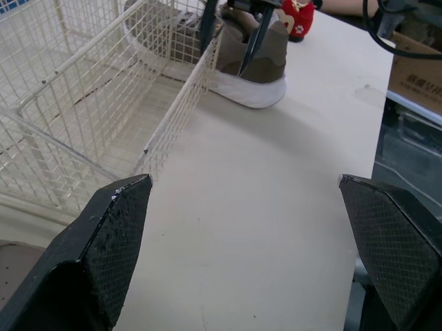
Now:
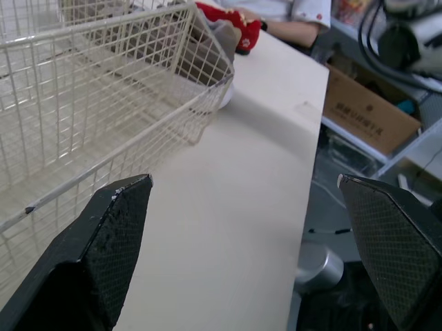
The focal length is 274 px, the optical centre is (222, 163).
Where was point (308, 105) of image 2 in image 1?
[369, 89]
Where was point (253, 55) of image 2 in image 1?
[308, 40]
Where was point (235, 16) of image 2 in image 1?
[287, 4]
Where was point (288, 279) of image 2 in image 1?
[346, 271]
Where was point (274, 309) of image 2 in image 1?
[332, 299]
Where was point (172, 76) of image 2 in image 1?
[226, 77]
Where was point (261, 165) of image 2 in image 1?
[317, 157]
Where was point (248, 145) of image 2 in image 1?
[303, 137]
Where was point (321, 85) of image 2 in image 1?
[385, 63]
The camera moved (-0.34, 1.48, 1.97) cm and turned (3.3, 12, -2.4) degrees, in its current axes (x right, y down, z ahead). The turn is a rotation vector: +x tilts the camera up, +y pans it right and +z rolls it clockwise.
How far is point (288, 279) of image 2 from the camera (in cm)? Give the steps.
In image 1: (346, 271)
Lens distortion: small
Corrected for the turn = (346, 271) rotated by (-3.3, -12, 2.4) degrees = (279, 285)
Disparity in x = 279 - 288 = -9 px, too small to triangulate
Depth: about 27.7 cm
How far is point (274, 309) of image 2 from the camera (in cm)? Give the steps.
In image 1: (332, 299)
Lens distortion: small
Corrected for the turn = (332, 299) rotated by (-3.3, -12, 2.4) degrees = (266, 314)
Disparity in x = 266 - 274 = -8 px, too small to triangulate
Depth: about 25.1 cm
